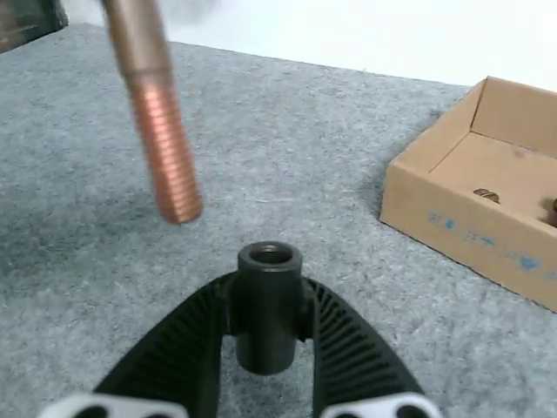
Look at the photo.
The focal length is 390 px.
How far is the surface at (283, 212) from where the picture was taken? -> ~0.294 m
What's the distance from my viewpoint to the surface at (61, 372)? -> ~0.213 m
Quick one: the surface at (82, 331) or the surface at (508, 84), which is farther out from the camera? -> the surface at (508, 84)
depth of the surface at (332, 391) -> ~0.082 m
what is distance of the surface at (53, 51) to the camera -> ~0.573 m
What depth does the camera see the surface at (234, 107) at? -> ~0.418 m
